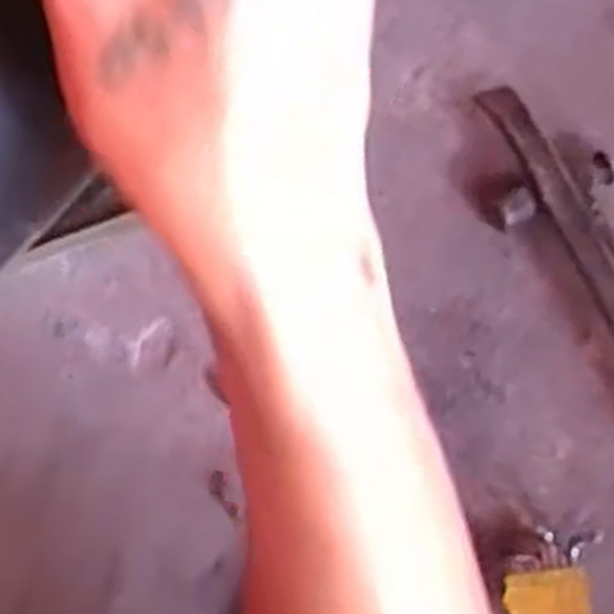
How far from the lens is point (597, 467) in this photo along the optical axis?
0.87 meters

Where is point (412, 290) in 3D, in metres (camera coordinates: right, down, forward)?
(0.091, -0.014, 0.932)

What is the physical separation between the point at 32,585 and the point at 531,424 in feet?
1.36

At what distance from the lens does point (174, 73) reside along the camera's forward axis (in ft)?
0.70

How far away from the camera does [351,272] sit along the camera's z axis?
25.2 centimetres

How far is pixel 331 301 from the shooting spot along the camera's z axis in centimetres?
24.9

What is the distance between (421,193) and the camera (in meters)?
0.94

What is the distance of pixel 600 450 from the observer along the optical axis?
87.2cm

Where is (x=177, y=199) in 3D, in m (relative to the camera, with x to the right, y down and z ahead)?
(-0.027, -0.022, 0.227)

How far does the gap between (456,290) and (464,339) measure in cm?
4.3

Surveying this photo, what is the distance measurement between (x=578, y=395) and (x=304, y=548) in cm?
65.5

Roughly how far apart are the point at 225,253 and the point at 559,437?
27.58 inches

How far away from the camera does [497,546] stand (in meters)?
0.85

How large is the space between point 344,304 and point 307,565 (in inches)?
2.76

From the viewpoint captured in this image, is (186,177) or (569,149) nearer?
(186,177)

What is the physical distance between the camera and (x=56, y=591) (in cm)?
83.6

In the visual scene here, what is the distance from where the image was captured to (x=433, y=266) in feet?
3.05

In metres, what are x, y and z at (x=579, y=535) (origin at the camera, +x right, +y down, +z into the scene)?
(0.211, 0.177, 0.841)

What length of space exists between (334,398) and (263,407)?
0.054 ft
